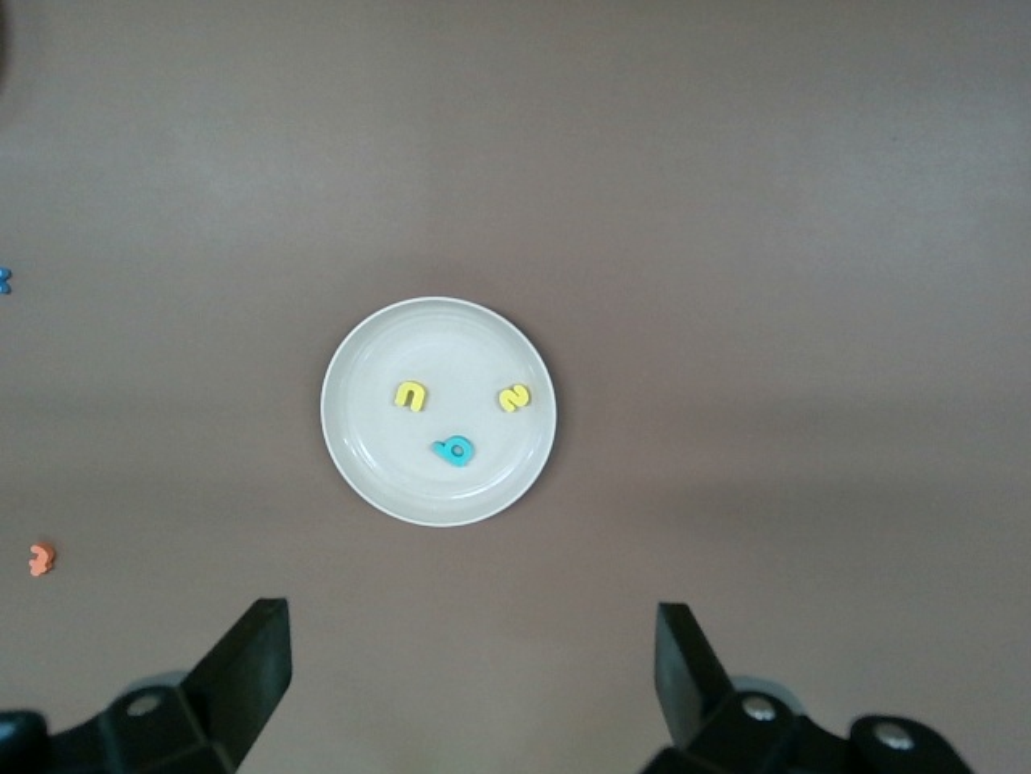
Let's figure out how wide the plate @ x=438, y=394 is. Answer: around 20.0 cm
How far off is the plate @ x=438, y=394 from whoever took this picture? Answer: around 54.4 cm
